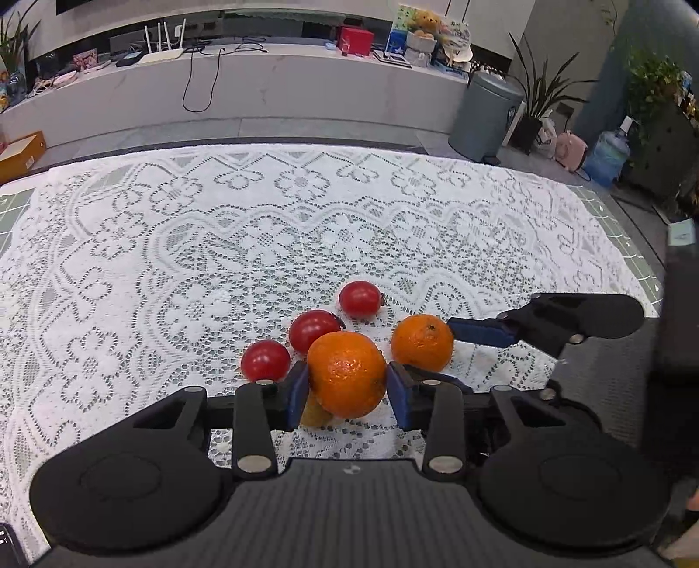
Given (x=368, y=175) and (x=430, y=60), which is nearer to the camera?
(x=368, y=175)

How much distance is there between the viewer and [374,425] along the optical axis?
0.204 meters

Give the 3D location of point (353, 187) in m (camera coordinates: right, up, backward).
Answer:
(0.003, 0.117, -0.352)

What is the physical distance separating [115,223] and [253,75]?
116.9 cm

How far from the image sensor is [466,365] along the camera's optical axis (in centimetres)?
24.4

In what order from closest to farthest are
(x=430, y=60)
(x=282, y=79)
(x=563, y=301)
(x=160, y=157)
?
(x=563, y=301) → (x=160, y=157) → (x=282, y=79) → (x=430, y=60)

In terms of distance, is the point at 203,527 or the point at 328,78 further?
the point at 328,78

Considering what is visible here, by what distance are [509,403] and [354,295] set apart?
0.166 meters

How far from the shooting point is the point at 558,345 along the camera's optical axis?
15.0cm

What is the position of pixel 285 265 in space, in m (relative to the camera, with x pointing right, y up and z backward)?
(-0.055, 0.023, -0.271)

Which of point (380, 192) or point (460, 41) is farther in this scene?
point (460, 41)

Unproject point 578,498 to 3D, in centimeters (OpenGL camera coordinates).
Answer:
(4.4, -4.0, -4.2)

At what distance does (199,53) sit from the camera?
97.9 centimetres

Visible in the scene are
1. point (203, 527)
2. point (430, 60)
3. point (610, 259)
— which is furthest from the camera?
point (430, 60)

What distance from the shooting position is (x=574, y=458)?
5.2 centimetres

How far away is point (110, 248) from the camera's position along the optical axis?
24.6cm

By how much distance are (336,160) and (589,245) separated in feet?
1.296

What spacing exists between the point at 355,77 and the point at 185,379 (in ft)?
4.581

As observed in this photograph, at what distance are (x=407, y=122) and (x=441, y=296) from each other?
55.21 inches

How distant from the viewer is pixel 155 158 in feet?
1.093

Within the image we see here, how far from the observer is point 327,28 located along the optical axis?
3.927 feet

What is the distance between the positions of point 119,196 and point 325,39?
1497 mm

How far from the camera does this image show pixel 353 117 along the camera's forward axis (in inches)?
52.96
